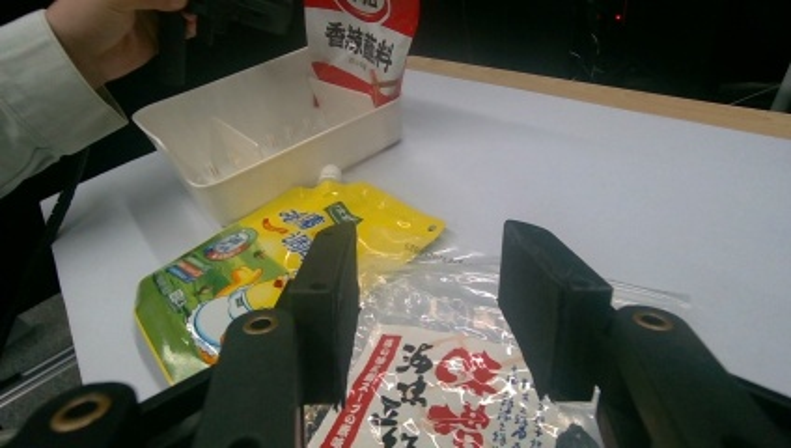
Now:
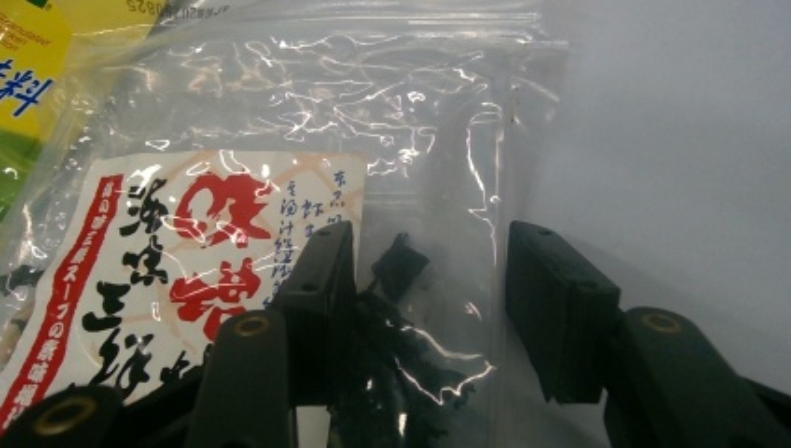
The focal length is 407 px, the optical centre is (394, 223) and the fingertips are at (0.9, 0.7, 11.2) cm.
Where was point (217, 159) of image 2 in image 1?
[468, 341]
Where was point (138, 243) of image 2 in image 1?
[408, 378]
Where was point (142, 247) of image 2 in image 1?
[411, 381]
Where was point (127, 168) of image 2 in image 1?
[405, 333]
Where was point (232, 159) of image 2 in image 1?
[476, 343]
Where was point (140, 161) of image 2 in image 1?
[415, 331]
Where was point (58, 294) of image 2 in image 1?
[353, 397]
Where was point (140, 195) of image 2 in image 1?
[411, 350]
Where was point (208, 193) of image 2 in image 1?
[459, 359]
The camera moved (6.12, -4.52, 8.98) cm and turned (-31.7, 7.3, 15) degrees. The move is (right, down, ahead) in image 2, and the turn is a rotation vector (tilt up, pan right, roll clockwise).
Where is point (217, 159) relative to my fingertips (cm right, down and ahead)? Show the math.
Same point in image 1: (468, 341)
Lens distortion: small
Without the rotation = (468, 341) rotated by (31.7, -7.3, -15) degrees = (413, 96)
Shift in x = 413 − 217 = 196 px
Pixels from centre = 413 − 394 = 19 px
Depth = (focal length × move right − pixels from centre × move ahead) ÷ shift = (407 × 6.12 − 19 × 8.98) ÷ 196 = (2490.84 − 170.62) ÷ 196 = 2320.22 ÷ 196 = 11.8 cm
Right of the camera = (x − centre x) × depth ÷ focal length = (217 − 394) × 11.8 ÷ 407 = -5.1 cm
Down from the camera = (y − centre y) × depth ÷ focal length = (159 − 223) × 11.8 ÷ 407 = -1.9 cm
From the fingertips = (right, down, depth) − fingertips = (-5.1, -1.9, 11.8) − (0.9, 0.7, 11.2) = (-6.0, -2.6, 0.6) cm
Between the fingers? no
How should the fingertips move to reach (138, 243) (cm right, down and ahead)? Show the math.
Same point in image 1: (408, 378)
Lens distortion: small
Without the rotation = (408, 378) rotated by (31.7, -7.3, -15) degrees = (365, 146)
Shift in x = 365 − 138 = 227 px
Pixels from centre = 365 − 394 = -29 px
Depth = (focal length × move right − pixels from centre × move ahead) ÷ shift = (407 × 6.12 − (-29) × 8.98) ÷ 227 = (2490.84 − (-260.42)) ÷ 227 = 2751.26 ÷ 227 = 12.1 cm
Right of the camera = (x − centre x) × depth ÷ focal length = (138 − 394) × 12.1 ÷ 407 = -7.6 cm
Down from the camera = (y − centre y) × depth ÷ focal length = (243 − 223) × 12.1 ÷ 407 = 0.6 cm
From the fingertips = (right, down, depth) − fingertips = (-7.6, 0.6, 12.1) − (0.9, 0.7, 11.2) = (-8.5, -0.1, 0.9) cm
Between the fingers? no
